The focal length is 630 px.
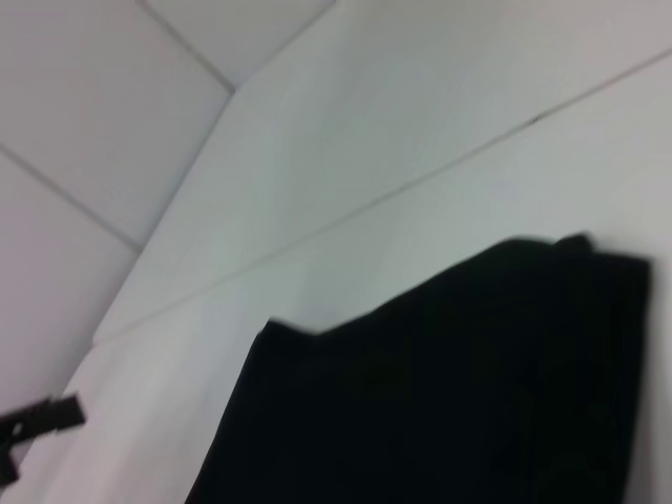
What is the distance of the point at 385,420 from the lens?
1.094 ft

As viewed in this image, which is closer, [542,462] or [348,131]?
[542,462]

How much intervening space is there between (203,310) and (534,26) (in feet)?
1.32

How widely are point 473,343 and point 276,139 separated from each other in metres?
0.57

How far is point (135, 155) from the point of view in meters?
1.03

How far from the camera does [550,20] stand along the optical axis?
48.8cm

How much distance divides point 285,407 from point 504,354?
0.16m

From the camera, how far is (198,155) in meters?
1.11

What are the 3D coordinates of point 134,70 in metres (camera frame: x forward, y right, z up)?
(1.064, -0.344, 0.304)

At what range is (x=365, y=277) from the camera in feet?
1.49

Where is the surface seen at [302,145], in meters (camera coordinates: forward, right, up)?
(0.739, -0.046, 0.127)

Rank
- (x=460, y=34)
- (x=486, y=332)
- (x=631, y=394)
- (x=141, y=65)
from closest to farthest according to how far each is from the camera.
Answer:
(x=631, y=394) → (x=486, y=332) → (x=460, y=34) → (x=141, y=65)

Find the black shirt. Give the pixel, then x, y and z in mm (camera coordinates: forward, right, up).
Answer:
(441,399), at (313, 49, -71)

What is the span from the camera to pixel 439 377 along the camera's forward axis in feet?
1.06

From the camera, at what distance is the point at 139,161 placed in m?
1.04

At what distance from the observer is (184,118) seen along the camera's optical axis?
3.663ft

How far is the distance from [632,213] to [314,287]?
257mm

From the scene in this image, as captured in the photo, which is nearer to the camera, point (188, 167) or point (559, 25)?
point (559, 25)
